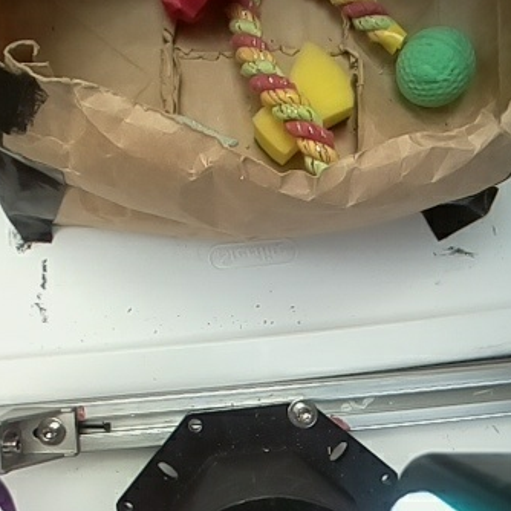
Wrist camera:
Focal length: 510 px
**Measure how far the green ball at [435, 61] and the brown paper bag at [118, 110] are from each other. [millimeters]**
189

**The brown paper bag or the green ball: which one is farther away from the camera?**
green ball

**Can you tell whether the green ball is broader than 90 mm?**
no

